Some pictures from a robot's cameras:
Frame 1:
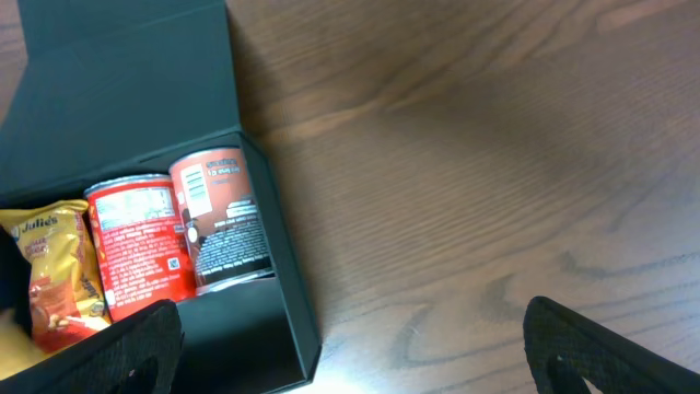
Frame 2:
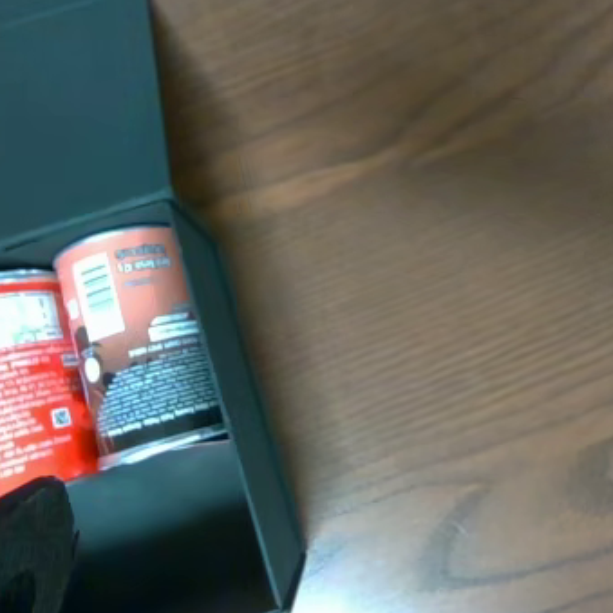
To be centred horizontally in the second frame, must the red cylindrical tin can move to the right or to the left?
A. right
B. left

A

